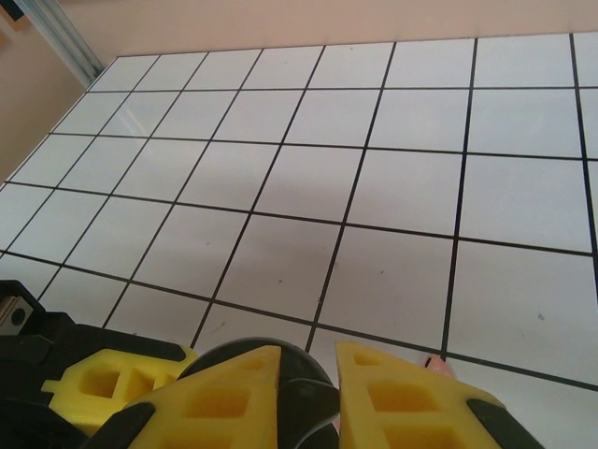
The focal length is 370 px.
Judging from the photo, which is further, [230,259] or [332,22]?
[332,22]

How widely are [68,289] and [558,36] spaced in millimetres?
617

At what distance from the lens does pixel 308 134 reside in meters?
0.433

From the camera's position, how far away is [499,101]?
391 mm

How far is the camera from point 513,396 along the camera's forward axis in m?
0.243

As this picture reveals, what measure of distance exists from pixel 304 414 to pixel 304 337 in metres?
0.215

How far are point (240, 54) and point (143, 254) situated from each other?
0.357m

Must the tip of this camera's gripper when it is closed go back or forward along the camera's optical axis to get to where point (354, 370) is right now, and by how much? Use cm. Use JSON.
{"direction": "back", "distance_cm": 1.9}

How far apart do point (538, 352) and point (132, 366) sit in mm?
262

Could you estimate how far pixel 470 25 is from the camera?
1.483ft

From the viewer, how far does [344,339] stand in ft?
0.953

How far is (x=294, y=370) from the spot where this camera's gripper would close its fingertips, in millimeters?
5

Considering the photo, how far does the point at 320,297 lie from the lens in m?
0.315

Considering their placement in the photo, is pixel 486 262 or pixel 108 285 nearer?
pixel 486 262

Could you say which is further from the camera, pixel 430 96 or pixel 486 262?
pixel 430 96

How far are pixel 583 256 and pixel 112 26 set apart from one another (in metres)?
0.732

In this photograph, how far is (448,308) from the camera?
0.285 m

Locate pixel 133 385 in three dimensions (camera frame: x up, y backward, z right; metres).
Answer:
(-0.049, -0.113, -0.051)

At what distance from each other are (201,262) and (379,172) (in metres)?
0.201

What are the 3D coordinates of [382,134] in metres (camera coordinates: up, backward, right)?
(0.103, -0.405, 0.092)

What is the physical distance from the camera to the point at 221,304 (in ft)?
1.095

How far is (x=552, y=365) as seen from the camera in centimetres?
24.7

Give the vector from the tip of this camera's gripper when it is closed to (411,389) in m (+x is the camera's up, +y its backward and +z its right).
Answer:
(0.004, 0.023, 0.019)

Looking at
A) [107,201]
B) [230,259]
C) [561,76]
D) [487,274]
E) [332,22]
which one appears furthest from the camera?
[332,22]

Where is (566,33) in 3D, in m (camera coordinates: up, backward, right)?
(0.227, -0.426, 0.312)

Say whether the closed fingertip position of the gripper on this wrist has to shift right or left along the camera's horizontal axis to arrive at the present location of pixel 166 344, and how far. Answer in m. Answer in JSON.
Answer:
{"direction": "left", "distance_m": 0.047}

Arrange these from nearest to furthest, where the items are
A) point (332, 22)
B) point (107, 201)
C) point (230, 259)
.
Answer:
point (230, 259), point (107, 201), point (332, 22)
